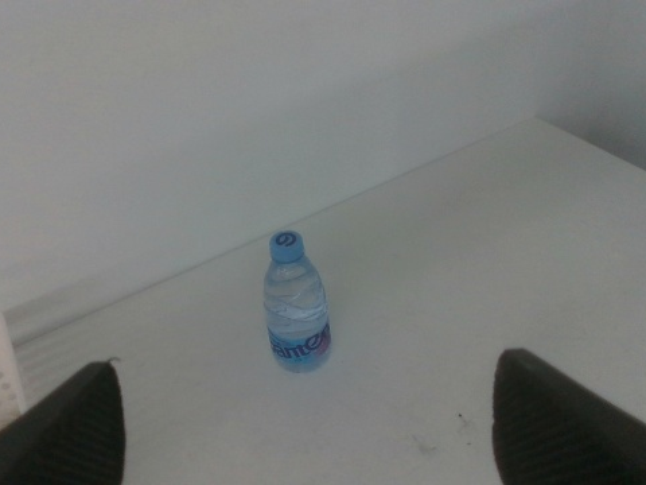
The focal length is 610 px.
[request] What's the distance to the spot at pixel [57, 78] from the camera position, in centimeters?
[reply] approx. 57.4 centimeters
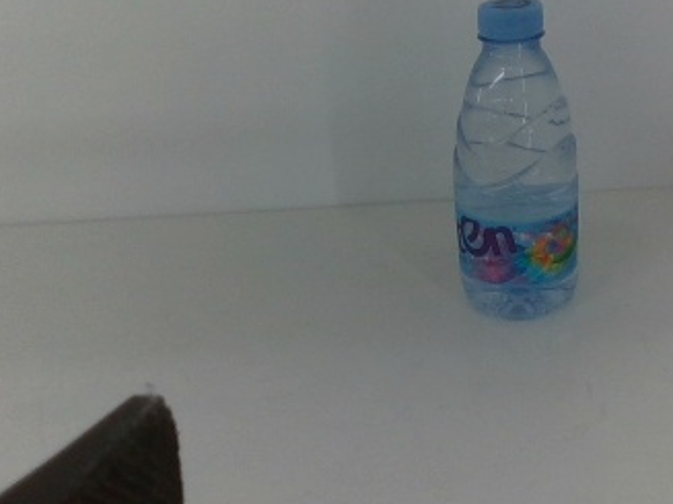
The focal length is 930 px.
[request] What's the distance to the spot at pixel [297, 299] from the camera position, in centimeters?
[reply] approx. 55.6 centimeters
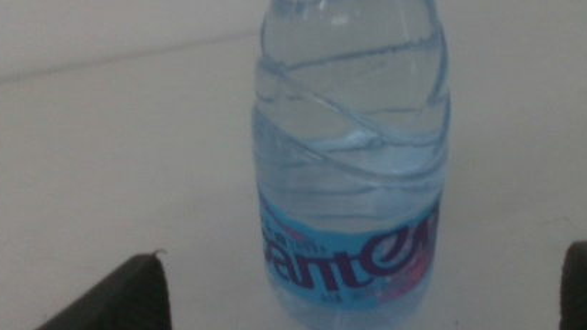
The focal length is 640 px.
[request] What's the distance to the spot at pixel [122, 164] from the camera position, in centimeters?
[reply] approx. 32.2 centimeters
